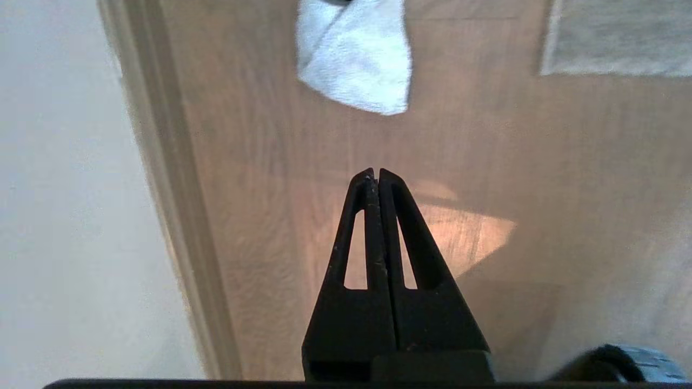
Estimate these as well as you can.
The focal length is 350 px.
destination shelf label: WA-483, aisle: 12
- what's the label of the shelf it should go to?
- shelf WA-483
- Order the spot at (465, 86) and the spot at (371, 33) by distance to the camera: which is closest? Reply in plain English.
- The spot at (371, 33) is in front.
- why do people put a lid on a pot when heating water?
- a lid keeps the heat in so the water boils faster.
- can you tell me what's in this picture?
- a gripper points down at a wood-look floor with a pale folded cloth, a grey mat at the top right, and a pale wall along the left.
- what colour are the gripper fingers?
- the gripper fingers are black.
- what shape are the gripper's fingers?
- long and tapered, narrowing towards the tips
